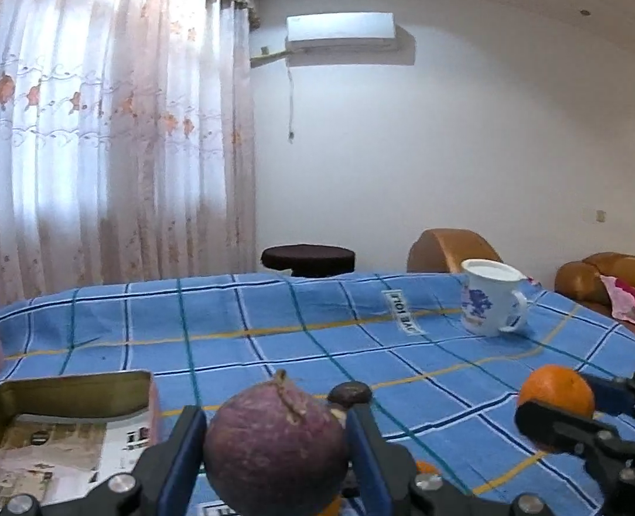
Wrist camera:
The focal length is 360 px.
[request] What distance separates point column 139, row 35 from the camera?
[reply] 1.27 m.
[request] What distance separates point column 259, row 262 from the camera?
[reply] 2.72 m.
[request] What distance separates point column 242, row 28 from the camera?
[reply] 2.30 m.
